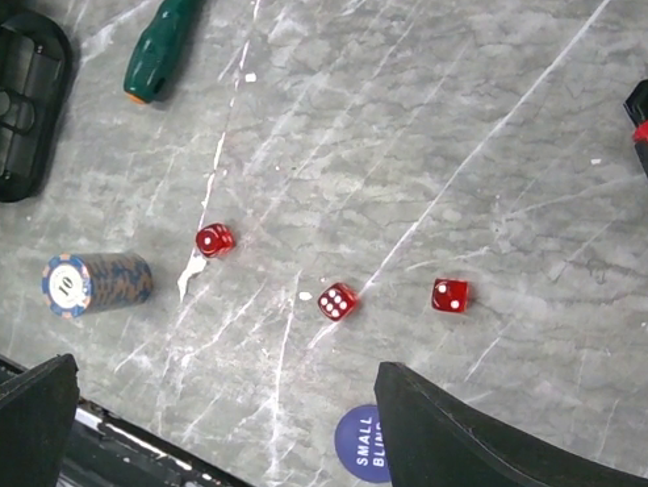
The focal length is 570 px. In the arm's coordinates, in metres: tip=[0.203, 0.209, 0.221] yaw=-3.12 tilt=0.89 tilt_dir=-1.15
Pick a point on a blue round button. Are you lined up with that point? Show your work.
Blue round button: at (360, 440)
Where the gripper would land if it went straight down: (392, 307)
Gap right in the picture ≈ -0.017 m
Gap up in the picture ≈ -0.082 m
Picture right, in the arm's axes = (cos(yaw), sin(yaw)) = (cos(-3.12), sin(-3.12)) = (-1.000, -0.022)
Picture up, in the arm's axes = (-sin(yaw), cos(yaw)) = (0.022, -1.000)
Move = gap right * picture right + gap up * picture up = -0.017 * (-1.000, -0.022) + (-0.082) * (0.022, -1.000) = (0.015, 0.082) m
Goal = tip + move = (0.203, 0.209) + (0.015, 0.082) = (0.218, 0.291) m
Distance to move = sqrt(0.015^2 + 0.082^2) = 0.083 m
Lined up (within 0.02 m)? 0.083 >= 0.02, so no
